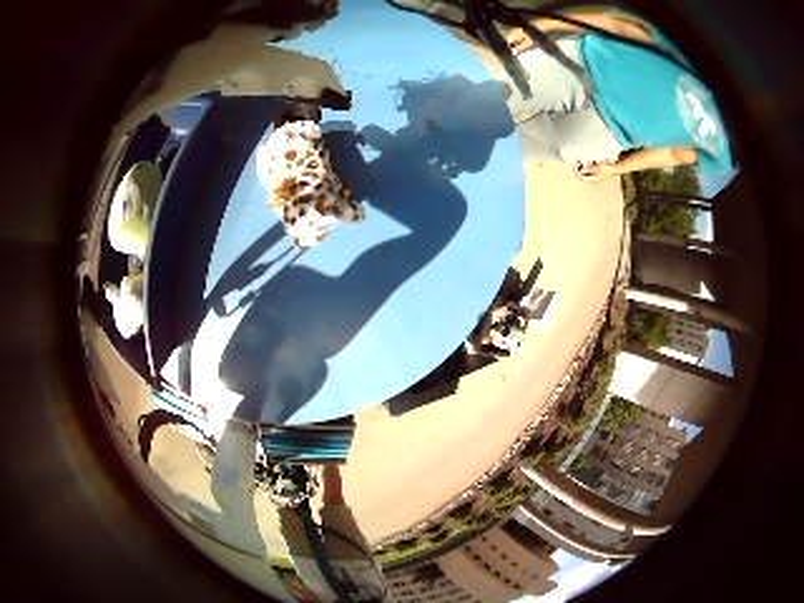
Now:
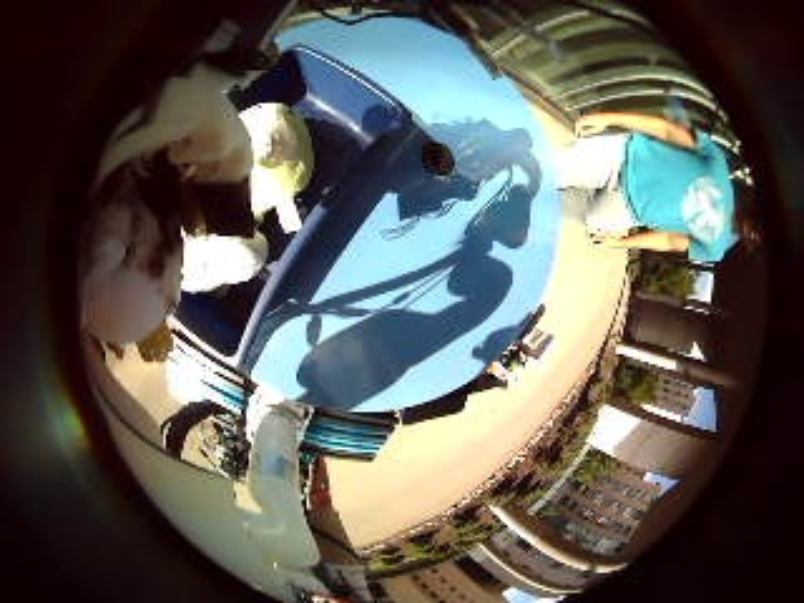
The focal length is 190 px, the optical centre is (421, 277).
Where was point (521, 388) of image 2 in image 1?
[527, 350]
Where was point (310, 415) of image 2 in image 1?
[258, 427]
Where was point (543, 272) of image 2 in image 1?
[507, 223]
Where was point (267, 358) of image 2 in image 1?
[195, 378]
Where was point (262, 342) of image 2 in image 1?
[187, 365]
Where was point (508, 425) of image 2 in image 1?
[524, 388]
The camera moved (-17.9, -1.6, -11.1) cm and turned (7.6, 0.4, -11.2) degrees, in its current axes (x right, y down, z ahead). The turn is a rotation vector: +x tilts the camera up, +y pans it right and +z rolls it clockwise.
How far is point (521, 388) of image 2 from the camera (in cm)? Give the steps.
In image 1: (527, 350)
Lens distortion: too large to triangulate
Depth ≈ 217.0 cm
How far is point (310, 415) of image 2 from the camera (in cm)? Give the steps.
In image 1: (258, 427)
Lens distortion: too large to triangulate
Depth ≈ 32.0 cm
